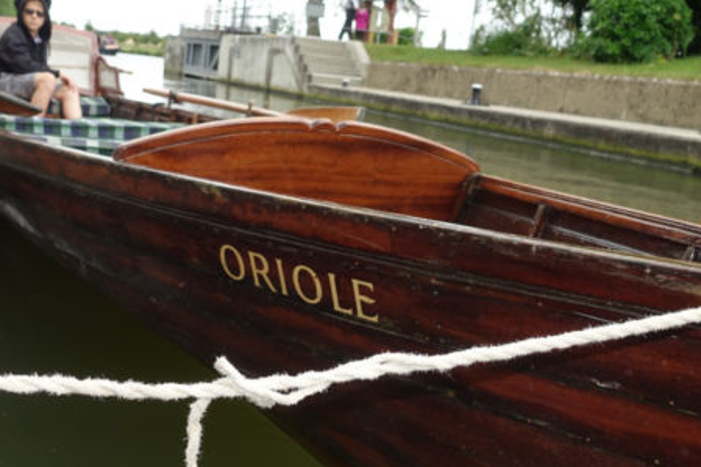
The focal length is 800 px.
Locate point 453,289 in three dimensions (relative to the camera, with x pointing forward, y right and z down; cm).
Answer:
(168, 21, 12)

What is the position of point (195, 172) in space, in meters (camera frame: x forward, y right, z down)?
(2.55, -0.50, -0.20)

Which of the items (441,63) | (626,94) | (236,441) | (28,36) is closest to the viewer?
(236,441)

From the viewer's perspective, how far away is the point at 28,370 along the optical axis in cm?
297

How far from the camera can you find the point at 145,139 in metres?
2.50

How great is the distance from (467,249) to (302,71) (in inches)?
764

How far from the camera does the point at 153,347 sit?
125 inches

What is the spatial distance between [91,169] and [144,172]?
40cm

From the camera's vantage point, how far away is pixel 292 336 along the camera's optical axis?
2.04m

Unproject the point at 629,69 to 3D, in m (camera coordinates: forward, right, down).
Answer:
(12.68, 4.27, -2.53)

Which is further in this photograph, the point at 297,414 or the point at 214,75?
the point at 214,75

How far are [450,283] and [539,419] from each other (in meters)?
0.32

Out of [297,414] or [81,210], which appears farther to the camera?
[81,210]

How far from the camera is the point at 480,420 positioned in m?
1.69

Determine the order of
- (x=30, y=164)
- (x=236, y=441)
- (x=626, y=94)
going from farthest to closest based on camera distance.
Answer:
1. (x=626, y=94)
2. (x=30, y=164)
3. (x=236, y=441)

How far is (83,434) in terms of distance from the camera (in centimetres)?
249

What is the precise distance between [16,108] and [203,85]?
895 inches

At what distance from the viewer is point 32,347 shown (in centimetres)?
316

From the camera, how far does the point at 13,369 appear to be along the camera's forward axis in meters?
2.96

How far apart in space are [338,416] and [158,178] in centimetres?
85

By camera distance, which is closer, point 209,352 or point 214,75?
point 209,352

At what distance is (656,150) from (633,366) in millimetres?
8829

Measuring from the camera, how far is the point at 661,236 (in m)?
2.43
